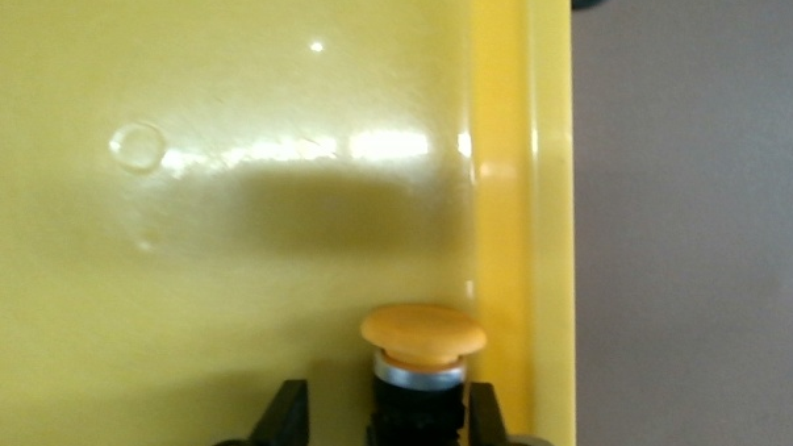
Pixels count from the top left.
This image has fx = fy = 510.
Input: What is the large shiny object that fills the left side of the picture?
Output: It is a plastic tray or bin with a raised edge.
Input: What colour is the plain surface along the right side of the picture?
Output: The surface on the right is grey.
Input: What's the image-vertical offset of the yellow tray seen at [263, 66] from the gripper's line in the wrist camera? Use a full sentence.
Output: In the wrist view, the vertical jog that puts the tool tip in line with the yellow tray seen at [263, 66] is 11.0 cm up.
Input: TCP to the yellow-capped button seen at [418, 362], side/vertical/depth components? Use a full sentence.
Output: My fingers reach the yellow-capped button seen at [418, 362] once I move 0.9 cm to the right, 1.9 cm up and 0.8 cm back.
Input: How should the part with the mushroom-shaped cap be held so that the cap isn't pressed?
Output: Grip it by its body
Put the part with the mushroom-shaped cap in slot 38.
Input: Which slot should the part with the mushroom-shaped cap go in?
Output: Slot 38
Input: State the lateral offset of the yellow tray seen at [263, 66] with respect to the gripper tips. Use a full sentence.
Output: With respect to the gripper tips, the lateral displacement of the yellow tray seen at [263, 66] is 4.1 cm to the left.
